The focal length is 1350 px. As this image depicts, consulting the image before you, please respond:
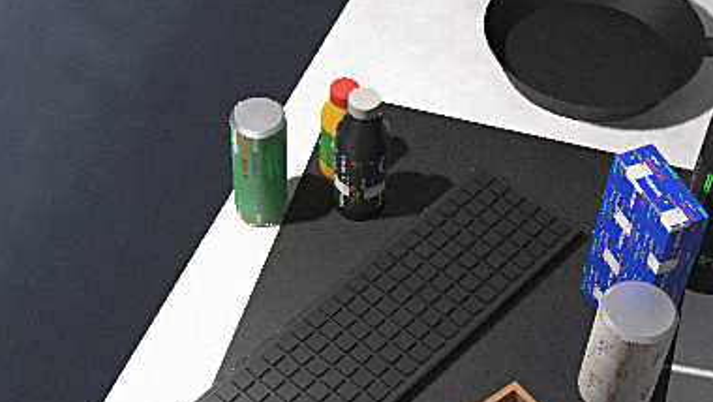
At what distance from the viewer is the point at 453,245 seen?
1314 mm

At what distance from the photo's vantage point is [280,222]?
134.9 cm

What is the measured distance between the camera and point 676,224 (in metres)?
1.119

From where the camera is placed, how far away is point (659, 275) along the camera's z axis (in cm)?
116.3

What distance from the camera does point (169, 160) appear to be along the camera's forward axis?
160.4cm
